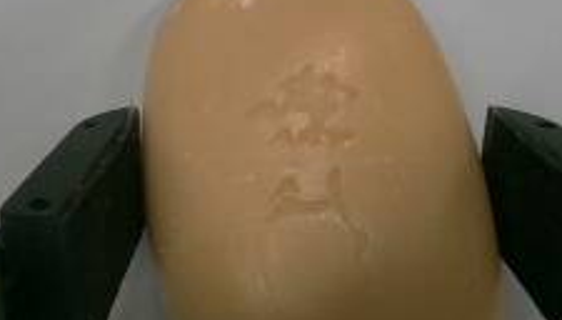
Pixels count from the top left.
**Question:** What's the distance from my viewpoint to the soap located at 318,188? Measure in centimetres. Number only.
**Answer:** 7.7

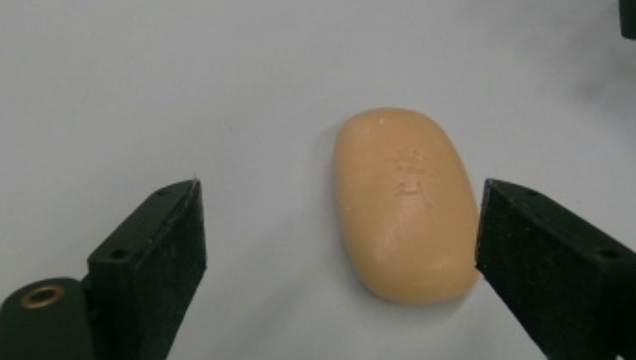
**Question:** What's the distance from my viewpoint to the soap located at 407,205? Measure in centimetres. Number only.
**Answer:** 16.0

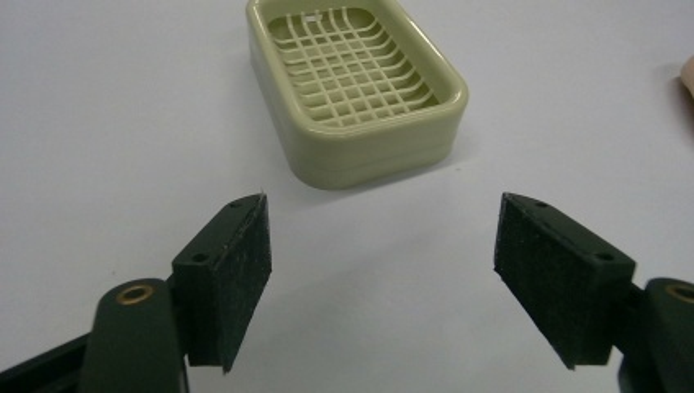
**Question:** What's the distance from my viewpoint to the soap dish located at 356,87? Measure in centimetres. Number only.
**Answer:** 18.3

